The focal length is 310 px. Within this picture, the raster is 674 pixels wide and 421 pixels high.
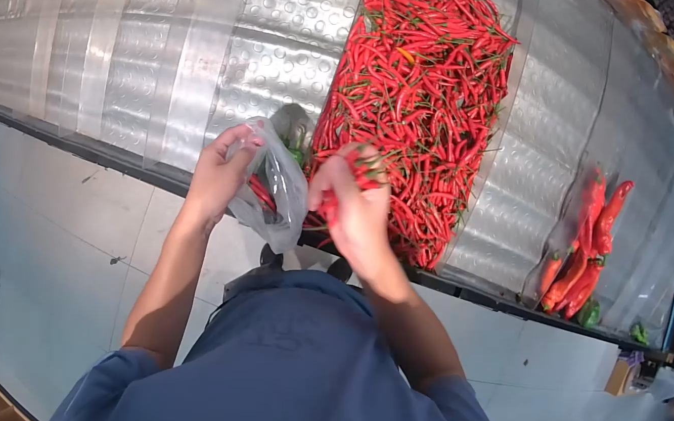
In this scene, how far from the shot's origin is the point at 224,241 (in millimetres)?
1596

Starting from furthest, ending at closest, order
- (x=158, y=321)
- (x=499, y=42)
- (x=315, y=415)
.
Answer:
(x=499, y=42) → (x=158, y=321) → (x=315, y=415)

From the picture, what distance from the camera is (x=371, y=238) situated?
0.36 metres

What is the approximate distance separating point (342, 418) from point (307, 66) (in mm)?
571

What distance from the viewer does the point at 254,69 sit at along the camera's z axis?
563mm

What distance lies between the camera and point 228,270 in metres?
1.51

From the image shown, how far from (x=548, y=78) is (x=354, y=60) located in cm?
43.1

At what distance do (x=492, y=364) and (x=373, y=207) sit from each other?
216.7 cm

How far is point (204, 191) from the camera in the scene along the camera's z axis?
1.191 ft

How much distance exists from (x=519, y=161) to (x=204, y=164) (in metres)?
0.64

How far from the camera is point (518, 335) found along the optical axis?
172.0 centimetres

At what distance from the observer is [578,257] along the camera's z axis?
61.9 cm

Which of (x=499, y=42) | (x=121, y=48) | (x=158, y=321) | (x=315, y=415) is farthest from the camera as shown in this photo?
(x=121, y=48)

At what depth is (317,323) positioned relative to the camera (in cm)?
39.3

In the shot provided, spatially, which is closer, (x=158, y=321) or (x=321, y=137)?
(x=158, y=321)

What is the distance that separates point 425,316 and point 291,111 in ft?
1.48

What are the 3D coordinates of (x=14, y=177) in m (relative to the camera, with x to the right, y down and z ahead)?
(-2.119, -0.232, 1.214)

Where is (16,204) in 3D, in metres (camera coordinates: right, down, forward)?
(-2.119, -0.043, 1.239)

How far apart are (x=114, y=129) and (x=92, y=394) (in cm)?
68.2

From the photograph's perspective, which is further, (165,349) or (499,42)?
(499,42)

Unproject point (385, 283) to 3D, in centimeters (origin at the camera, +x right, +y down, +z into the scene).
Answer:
(6.2, 9.1, 38.0)

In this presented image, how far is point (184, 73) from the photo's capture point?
0.55m

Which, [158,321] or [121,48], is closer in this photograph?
[158,321]
